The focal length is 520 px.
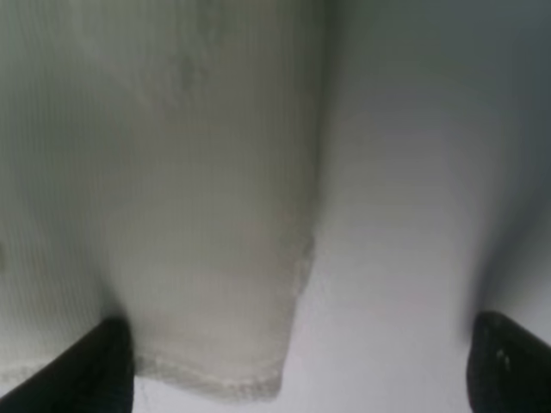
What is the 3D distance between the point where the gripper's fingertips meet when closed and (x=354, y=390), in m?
0.027

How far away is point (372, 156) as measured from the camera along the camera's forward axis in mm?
108

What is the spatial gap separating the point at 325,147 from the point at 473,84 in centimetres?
3.1

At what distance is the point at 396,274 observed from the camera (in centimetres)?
12.1

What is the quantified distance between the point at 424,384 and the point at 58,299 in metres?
0.094

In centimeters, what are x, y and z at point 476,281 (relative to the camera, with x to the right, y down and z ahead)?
(4.6, 1.7, 12.3)

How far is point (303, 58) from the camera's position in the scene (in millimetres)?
100

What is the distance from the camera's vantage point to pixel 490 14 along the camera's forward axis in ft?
0.322

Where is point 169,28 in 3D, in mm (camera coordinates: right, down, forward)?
(-21, -33, 97)

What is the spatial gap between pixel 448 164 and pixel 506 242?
0.025 meters

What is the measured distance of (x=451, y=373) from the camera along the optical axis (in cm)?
13.6

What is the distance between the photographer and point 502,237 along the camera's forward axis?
118 millimetres

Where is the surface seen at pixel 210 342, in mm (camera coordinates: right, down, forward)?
(-17, 32, 128)

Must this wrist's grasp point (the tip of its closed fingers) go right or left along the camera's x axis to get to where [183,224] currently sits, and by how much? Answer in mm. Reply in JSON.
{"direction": "left", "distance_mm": 24}

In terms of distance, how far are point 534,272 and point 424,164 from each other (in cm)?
4.0

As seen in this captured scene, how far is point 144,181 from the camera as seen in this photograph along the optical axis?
110mm

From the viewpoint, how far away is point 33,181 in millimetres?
109

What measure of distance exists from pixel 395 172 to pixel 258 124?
0.031 m

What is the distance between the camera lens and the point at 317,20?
9.7 cm

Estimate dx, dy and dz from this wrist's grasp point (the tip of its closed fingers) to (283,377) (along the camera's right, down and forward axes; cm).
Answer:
(-0.3, 1.3, 1.0)

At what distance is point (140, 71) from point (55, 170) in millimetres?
28
